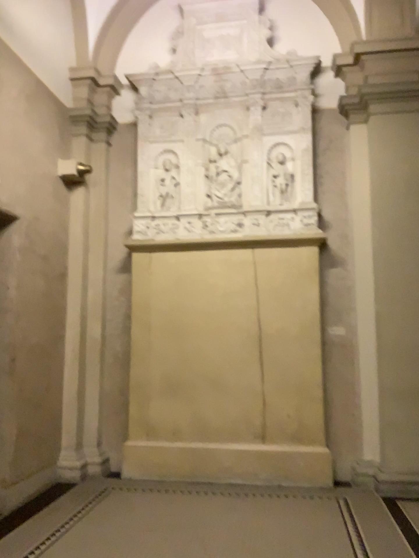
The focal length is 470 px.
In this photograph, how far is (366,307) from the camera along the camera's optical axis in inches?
196

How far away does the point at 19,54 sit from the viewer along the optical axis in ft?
14.8

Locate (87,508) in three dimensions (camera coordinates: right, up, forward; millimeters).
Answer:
(-1105, -2071, 4223)

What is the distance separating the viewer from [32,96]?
479 cm

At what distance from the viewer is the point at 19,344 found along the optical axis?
4.45m

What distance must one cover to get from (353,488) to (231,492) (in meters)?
1.23

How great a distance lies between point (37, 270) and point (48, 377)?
1141mm

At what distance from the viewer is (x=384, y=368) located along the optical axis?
4824 mm

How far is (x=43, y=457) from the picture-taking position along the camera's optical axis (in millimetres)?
4777

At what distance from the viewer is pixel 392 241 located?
4.84m

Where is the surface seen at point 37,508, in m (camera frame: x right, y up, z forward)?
(-1.57, -2.09, 4.26)

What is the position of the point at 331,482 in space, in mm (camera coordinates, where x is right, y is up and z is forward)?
(1278, -2155, 4957)

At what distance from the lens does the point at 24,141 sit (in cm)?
460

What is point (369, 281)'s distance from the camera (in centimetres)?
497
